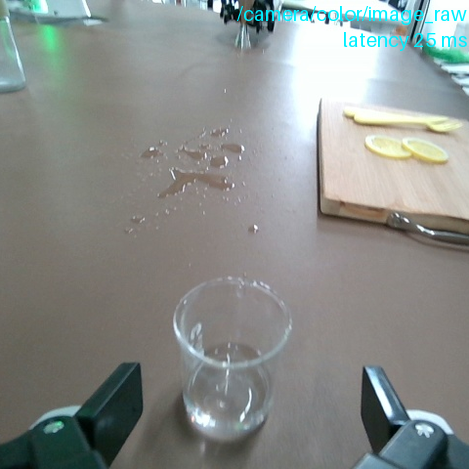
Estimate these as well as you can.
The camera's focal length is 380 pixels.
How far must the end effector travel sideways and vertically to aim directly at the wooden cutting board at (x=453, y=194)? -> 7.3 in to the right / 3.0 in up
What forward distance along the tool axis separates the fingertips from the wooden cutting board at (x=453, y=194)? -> 8.6 in
